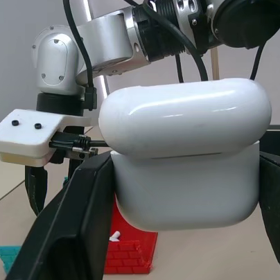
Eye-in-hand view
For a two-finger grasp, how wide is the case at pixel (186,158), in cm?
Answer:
4.8 centimetres.
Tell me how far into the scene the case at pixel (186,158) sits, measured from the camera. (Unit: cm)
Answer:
8.8 centimetres.
